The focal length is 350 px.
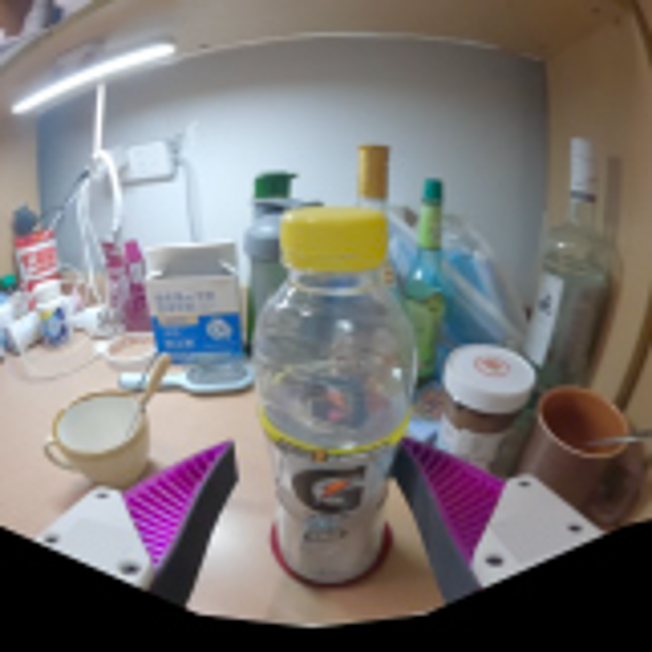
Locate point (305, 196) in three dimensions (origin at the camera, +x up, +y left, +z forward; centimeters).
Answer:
(22.9, 3.5, 59.8)

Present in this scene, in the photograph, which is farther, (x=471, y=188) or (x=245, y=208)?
(x=245, y=208)

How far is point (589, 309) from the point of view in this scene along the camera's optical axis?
0.909ft

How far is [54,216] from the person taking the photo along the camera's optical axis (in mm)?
637

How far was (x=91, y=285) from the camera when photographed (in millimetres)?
602

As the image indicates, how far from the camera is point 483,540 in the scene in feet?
0.234

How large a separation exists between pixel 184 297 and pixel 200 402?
0.139 m

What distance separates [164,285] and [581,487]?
1.659 feet

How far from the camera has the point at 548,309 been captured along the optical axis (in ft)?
0.998

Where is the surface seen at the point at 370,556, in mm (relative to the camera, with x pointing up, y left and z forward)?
(-152, -30, 194)

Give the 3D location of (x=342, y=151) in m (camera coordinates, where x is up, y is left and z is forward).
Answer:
(0.295, -0.029, 0.551)

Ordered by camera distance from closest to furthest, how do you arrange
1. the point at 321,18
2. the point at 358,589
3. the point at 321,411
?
the point at 321,411 < the point at 358,589 < the point at 321,18

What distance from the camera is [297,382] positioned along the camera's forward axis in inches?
4.73

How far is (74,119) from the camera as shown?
0.537m

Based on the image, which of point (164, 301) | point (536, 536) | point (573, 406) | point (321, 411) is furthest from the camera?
point (164, 301)

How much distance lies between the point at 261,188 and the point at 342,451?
0.365 m

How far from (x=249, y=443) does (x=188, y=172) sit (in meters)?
0.538

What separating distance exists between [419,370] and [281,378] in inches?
12.17

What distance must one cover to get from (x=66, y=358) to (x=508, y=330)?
0.641 metres

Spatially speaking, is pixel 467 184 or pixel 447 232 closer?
pixel 447 232

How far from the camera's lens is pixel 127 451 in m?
0.247

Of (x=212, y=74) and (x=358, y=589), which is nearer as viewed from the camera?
(x=358, y=589)

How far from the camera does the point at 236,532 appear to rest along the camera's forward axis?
0.803 ft
